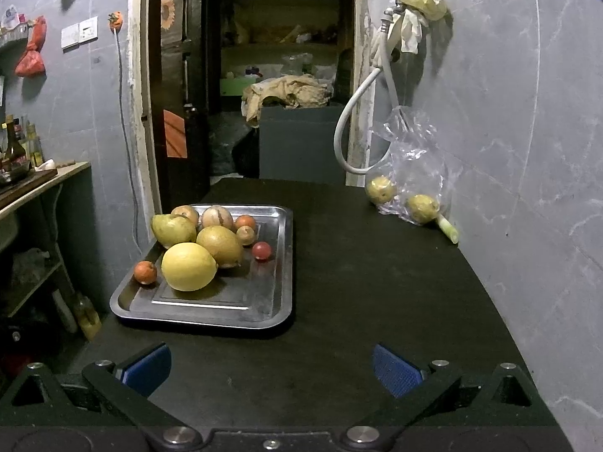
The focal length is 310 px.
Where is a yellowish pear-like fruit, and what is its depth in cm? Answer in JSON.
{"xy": [220, 240], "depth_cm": 37.8}
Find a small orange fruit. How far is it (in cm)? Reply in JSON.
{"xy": [145, 272], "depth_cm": 36.2}
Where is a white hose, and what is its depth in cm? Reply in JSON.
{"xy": [339, 134], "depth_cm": 75.8}
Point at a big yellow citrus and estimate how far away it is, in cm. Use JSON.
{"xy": [189, 266], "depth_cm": 33.8}
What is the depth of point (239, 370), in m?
0.274
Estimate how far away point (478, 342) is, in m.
0.294
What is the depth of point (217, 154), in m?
1.826
